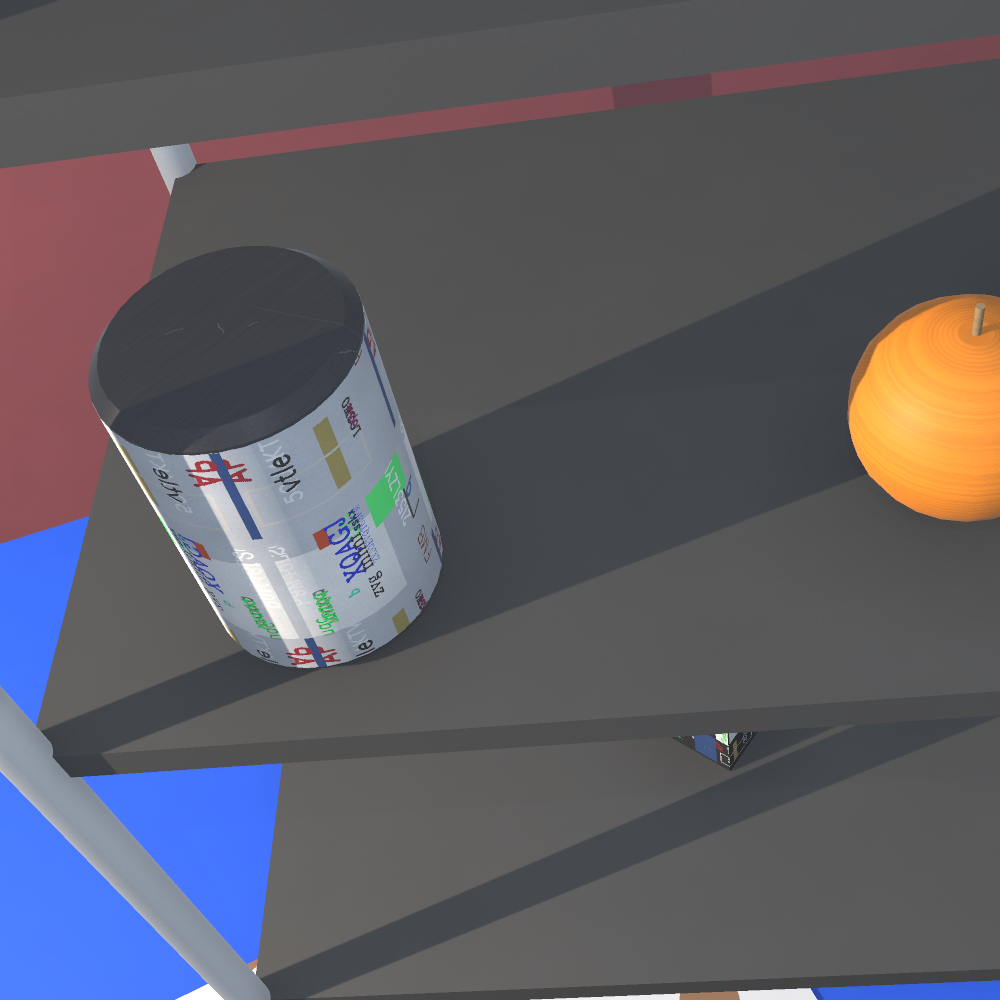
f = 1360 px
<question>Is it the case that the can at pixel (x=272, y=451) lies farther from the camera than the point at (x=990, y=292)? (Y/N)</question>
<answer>N</answer>
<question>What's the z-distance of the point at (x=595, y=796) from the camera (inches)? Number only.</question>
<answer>24.2</answer>
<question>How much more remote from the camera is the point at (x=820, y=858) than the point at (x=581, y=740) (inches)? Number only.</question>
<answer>7.2</answer>
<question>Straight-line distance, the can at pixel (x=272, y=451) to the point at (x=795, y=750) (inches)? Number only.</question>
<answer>14.1</answer>
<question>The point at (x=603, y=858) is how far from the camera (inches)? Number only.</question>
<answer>23.5</answer>
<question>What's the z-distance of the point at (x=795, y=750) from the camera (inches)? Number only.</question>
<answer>24.1</answer>
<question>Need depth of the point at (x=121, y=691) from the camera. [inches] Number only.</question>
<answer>16.6</answer>
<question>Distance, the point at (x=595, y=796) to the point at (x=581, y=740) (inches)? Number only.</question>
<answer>9.0</answer>
